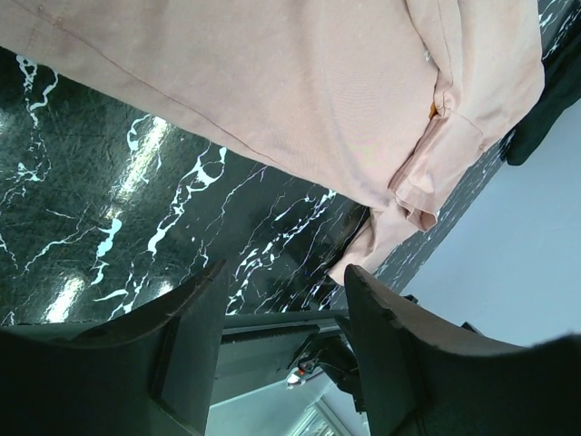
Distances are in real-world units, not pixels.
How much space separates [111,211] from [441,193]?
1.573ft

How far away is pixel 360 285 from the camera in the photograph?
0.120 meters

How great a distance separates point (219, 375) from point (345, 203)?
10.36 inches

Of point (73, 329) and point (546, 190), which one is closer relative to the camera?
point (73, 329)

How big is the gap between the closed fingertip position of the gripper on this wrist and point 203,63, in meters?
0.120

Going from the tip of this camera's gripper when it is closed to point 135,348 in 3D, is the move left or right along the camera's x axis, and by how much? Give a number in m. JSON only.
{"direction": "left", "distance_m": 0.025}

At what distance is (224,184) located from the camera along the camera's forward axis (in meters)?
0.259

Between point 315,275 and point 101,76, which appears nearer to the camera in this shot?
point 101,76

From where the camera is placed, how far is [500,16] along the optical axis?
0.361 meters

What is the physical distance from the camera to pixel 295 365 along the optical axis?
0.609 metres

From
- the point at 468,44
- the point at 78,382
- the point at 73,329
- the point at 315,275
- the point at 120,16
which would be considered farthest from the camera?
the point at 315,275

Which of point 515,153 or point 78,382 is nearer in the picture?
point 78,382

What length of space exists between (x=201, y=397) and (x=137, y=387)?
49 millimetres

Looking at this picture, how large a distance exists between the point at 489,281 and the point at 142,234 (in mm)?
792

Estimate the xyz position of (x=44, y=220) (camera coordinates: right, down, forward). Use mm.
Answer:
(-131, -1, 186)

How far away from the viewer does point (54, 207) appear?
7.32 inches

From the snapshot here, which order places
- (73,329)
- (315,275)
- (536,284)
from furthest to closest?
(536,284) > (315,275) > (73,329)

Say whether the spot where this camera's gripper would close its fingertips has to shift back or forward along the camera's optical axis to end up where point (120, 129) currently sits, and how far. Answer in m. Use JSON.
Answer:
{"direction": "forward", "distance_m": 0.035}

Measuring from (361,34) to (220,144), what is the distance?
131 millimetres

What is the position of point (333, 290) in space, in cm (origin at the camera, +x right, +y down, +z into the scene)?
(6.3, 10.4, 53.7)

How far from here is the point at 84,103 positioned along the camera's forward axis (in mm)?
166

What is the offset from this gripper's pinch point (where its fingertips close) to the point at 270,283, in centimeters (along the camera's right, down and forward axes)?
(-2.2, 5.0, 24.5)

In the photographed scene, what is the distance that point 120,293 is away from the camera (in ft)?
0.832

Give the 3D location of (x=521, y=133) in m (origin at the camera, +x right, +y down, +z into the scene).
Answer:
(0.454, -0.175, 0.693)

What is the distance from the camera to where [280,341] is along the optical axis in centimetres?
50.8

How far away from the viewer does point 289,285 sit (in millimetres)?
427

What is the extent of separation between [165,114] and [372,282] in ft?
0.469
